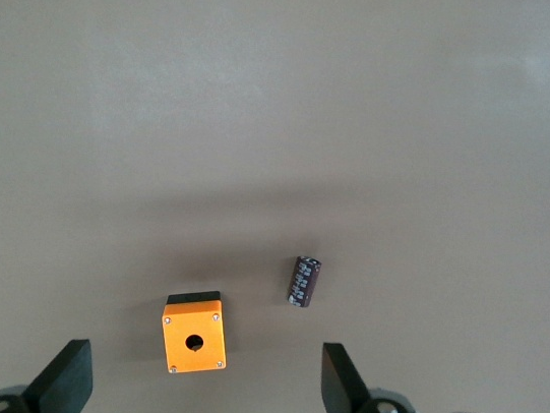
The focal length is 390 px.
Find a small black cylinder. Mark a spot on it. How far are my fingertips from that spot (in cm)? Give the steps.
Where the fingertips would meet: pixel (210, 352), depth: about 16.4 cm
Small black cylinder: pixel (307, 268), depth: about 51.0 cm
Ahead = object depth - fingertip depth = 51.0 - 16.4 = 34.6 cm
Right of the fingertips: about 10.3 cm
Down from the fingertips: about 1.7 cm
Distance = sqrt(ahead^2 + right^2 + down^2) = sqrt(34.6^2 + 10.3^2 + 1.7^2) = 36.1 cm
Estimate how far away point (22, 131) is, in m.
0.478
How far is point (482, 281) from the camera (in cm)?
55.5
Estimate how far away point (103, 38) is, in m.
0.461
